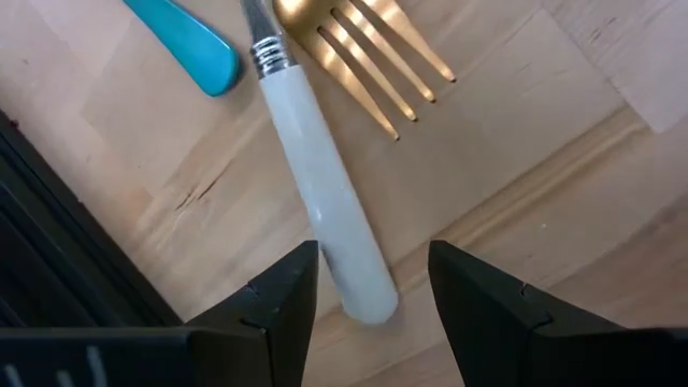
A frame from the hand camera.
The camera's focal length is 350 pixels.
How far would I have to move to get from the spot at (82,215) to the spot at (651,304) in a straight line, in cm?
20.6
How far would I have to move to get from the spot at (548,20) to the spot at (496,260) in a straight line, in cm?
6.5
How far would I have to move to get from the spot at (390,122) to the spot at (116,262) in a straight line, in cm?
13.2
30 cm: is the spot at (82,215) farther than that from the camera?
No
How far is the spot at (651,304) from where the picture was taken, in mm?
93
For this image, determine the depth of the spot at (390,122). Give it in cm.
10.1
